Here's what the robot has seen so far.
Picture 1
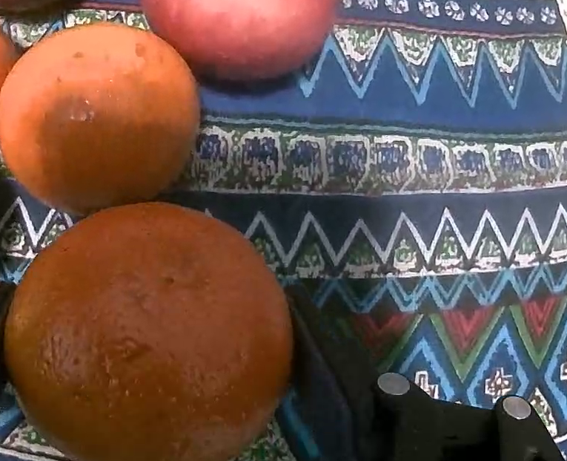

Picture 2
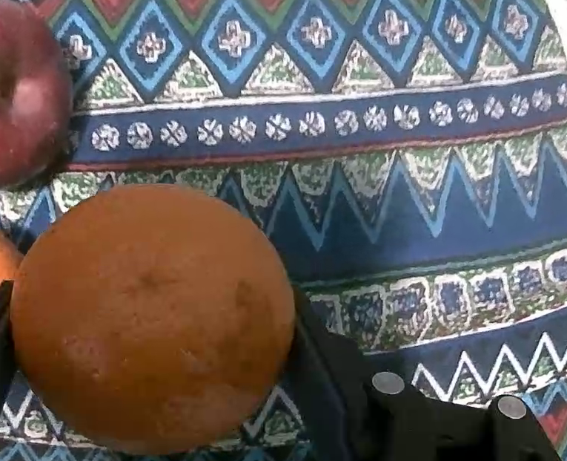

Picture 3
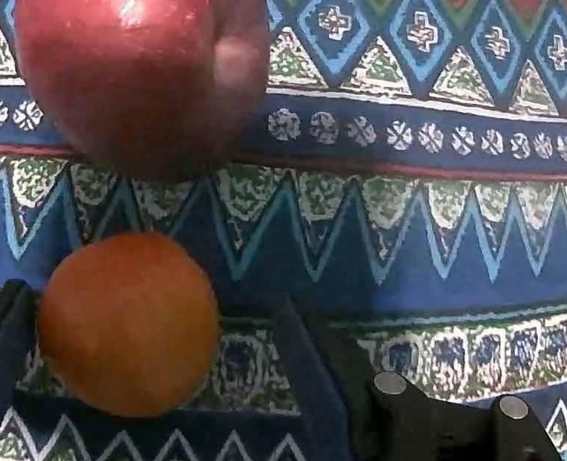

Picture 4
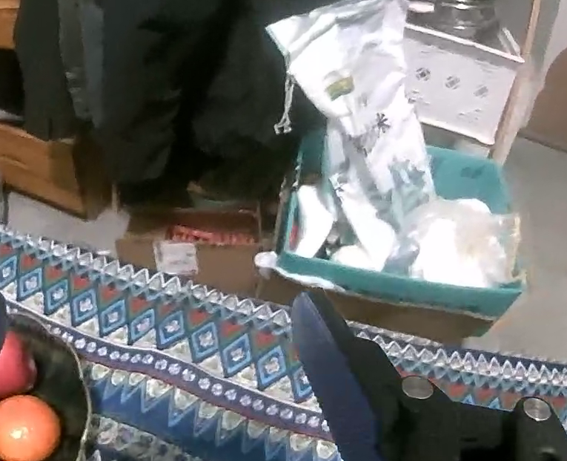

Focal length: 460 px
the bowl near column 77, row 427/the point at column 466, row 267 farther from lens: point at column 466, row 267
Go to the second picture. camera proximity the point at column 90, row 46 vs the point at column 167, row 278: point at column 167, row 278
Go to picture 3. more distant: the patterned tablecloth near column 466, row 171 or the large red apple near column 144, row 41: patterned tablecloth
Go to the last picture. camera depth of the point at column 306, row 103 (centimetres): 58.5
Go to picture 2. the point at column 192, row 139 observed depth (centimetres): 17.6
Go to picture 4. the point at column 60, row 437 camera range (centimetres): 33.1
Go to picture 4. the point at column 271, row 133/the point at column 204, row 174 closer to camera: point at column 271, row 133
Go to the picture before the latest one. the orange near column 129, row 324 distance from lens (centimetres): 9.3
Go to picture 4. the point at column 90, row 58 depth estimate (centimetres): 55.5
